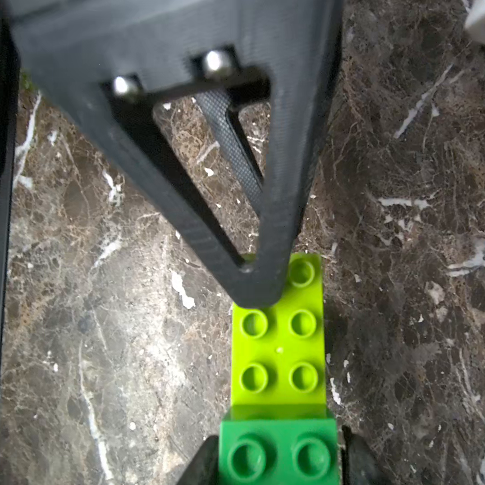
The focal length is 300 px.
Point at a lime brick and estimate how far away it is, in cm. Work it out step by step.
Position in the image: (279, 364)
Edge pixels: (232, 330), (323, 330)
Apparent size = 323 - 232 = 91 px
Physical size ≈ 3.0 cm
Depth = focal length · physical size / apparent size = 300 · 3.0 / 91 = 9.9 cm
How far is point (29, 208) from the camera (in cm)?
24.8
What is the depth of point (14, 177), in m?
0.253
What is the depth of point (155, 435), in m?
0.216
